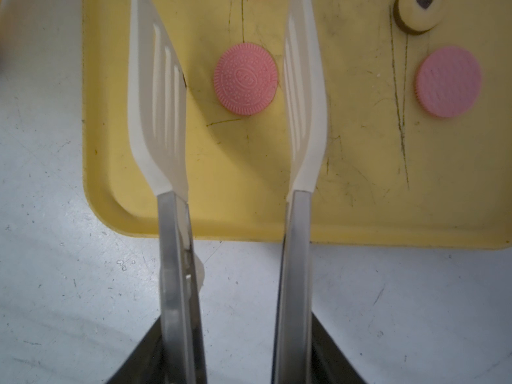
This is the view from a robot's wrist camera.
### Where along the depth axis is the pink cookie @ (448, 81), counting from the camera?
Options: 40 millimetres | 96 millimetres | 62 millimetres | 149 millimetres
149 millimetres

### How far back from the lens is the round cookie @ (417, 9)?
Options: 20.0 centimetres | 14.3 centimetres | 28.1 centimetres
14.3 centimetres

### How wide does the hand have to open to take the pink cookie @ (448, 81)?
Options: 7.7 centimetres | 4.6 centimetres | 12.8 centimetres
4.6 centimetres

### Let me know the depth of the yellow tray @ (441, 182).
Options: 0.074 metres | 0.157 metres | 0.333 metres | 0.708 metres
0.157 metres

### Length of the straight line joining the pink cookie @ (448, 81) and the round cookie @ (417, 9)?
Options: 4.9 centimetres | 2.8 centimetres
4.9 centimetres

